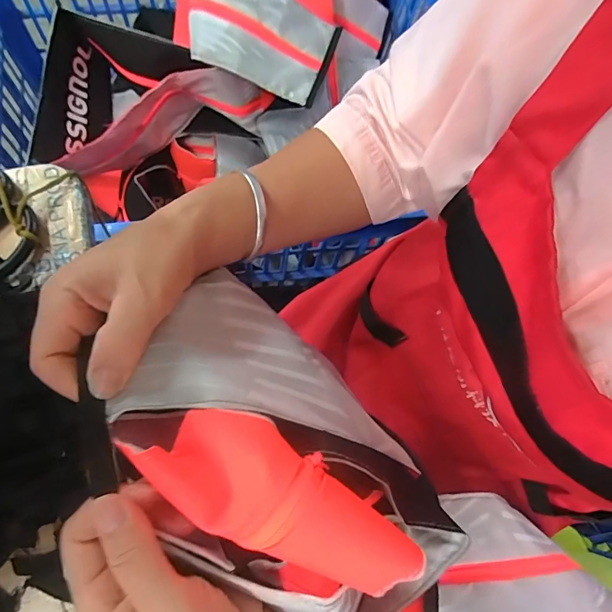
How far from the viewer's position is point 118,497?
0.163 metres

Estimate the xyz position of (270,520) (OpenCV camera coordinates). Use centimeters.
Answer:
(-1.6, 9.7, 17.2)

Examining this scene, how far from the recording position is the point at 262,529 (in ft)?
0.557

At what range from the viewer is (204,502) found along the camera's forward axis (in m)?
0.171

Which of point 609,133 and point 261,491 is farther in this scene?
point 609,133

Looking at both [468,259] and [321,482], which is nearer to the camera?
[321,482]

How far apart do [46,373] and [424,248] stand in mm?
362

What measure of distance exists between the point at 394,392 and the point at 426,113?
0.294m

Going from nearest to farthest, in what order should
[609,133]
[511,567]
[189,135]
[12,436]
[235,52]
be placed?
[609,133]
[12,436]
[511,567]
[235,52]
[189,135]

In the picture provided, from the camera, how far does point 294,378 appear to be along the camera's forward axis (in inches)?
10.31

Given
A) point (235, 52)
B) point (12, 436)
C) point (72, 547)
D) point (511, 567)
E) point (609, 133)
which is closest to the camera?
point (72, 547)

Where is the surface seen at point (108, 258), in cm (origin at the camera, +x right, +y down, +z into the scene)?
(-10.4, -2.3, 21.0)

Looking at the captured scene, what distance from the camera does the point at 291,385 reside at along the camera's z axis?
0.829ft

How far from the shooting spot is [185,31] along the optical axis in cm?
75.3

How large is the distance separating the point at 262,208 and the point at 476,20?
15.2cm

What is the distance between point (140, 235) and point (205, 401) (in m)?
0.099

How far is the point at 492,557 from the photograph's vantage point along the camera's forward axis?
344 mm

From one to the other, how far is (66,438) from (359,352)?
0.324 metres

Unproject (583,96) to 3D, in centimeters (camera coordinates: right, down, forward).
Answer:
(12.4, -9.1, 22.0)

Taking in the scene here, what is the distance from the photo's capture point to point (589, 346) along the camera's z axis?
24.8 centimetres

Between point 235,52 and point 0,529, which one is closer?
point 0,529

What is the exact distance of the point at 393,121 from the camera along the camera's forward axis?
1.007 feet

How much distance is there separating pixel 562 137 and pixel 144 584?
11.01 inches
